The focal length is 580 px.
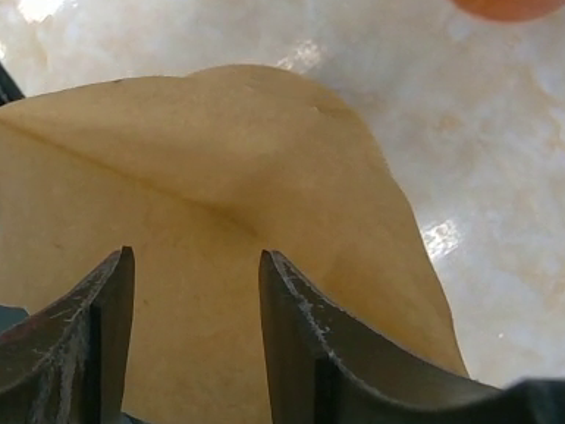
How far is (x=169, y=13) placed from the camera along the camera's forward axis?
13.94 inches

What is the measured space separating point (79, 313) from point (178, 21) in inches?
11.65

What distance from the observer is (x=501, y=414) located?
38 mm

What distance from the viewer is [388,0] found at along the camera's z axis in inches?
13.51

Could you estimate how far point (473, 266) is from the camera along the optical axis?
0.372 m

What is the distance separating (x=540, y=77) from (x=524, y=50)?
1.8cm

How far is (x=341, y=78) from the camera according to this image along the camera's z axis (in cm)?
35.5

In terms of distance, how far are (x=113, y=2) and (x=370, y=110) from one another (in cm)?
17.8

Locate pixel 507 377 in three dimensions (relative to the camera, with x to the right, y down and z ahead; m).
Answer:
(0.140, 0.104, 0.386)

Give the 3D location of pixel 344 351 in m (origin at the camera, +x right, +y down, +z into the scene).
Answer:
(0.009, 0.020, 0.086)

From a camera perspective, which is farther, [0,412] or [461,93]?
[461,93]

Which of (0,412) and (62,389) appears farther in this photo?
(62,389)

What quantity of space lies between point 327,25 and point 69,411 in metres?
0.312

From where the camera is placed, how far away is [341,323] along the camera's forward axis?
9.8cm

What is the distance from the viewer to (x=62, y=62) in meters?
0.366

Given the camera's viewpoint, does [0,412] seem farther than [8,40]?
No

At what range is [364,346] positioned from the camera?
88 mm
